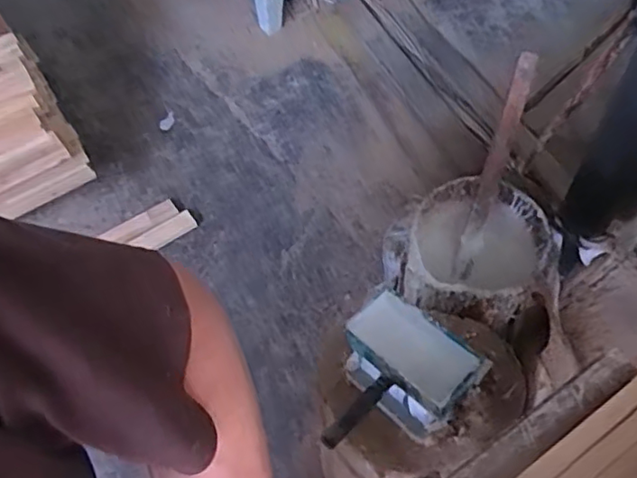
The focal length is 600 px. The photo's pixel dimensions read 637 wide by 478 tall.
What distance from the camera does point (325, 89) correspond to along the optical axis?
2.180m

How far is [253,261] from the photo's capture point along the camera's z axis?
1.742 meters

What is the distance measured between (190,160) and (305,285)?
0.619 meters

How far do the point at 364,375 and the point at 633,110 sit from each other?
689 mm

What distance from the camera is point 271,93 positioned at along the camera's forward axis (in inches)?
84.86

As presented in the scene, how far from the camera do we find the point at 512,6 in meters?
2.602

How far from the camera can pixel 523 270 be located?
1.350 m

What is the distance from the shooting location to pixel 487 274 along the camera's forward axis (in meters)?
1.365

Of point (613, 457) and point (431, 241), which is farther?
point (431, 241)

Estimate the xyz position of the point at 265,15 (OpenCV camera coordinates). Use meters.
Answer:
(-0.199, -0.841, 2.246)

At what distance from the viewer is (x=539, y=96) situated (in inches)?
78.30

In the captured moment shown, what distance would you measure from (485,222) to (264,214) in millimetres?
736

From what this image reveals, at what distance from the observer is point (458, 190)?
4.339ft

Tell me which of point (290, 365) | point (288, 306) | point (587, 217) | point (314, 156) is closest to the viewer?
point (587, 217)

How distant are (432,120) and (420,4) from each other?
751mm

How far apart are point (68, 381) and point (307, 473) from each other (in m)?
1.234

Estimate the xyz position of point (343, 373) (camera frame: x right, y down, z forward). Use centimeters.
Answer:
(4.4, 23.8, 105.1)

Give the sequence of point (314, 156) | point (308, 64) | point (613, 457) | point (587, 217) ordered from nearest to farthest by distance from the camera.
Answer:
point (613, 457), point (587, 217), point (314, 156), point (308, 64)

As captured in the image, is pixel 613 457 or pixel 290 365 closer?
pixel 613 457

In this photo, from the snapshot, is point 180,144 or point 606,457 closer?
point 606,457

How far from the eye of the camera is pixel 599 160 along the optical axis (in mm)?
1205

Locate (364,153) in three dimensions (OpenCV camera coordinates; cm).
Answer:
(15.2, -28.5, 199.3)

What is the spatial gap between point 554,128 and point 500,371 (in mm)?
924
